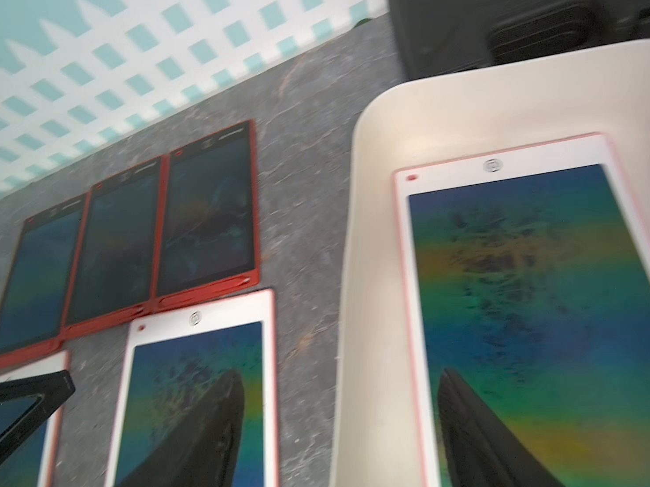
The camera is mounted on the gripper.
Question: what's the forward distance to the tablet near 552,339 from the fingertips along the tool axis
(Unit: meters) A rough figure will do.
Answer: 0.10m

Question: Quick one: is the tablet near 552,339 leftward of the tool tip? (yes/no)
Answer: no

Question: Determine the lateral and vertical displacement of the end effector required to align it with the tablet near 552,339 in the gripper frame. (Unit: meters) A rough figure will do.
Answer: 0.16m to the right; 0.09m down

